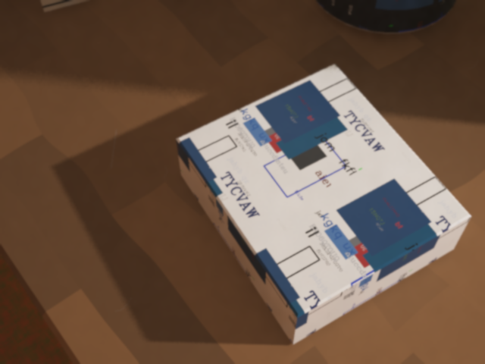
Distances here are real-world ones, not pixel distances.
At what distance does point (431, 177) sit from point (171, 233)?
100 millimetres

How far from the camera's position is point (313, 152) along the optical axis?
0.848 ft

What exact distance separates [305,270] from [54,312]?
93mm

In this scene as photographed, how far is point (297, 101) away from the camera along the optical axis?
0.891 feet

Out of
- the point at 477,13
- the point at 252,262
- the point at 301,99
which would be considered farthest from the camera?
the point at 477,13

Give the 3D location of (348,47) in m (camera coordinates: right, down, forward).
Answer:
(0.049, -0.062, 0.323)

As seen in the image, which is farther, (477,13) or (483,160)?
(477,13)

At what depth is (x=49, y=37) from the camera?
0.328 metres

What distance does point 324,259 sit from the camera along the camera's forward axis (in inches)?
9.24

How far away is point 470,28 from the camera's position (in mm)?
329

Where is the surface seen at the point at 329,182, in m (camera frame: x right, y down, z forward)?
(0.031, 0.000, 0.251)

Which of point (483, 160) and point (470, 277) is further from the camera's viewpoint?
point (483, 160)

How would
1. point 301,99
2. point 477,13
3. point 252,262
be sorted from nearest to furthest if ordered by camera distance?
point 252,262 < point 301,99 < point 477,13

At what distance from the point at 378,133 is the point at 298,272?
0.066 metres

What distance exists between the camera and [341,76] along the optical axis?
27.8 centimetres

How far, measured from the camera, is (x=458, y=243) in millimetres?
267

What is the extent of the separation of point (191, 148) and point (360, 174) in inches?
2.48

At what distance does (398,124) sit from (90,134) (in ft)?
0.433

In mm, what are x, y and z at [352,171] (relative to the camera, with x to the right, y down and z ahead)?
(40, -4, 254)

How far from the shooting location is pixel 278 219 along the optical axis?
243mm

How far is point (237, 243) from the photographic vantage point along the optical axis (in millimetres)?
251

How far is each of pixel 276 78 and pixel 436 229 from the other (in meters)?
0.109

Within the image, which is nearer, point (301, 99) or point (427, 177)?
point (427, 177)
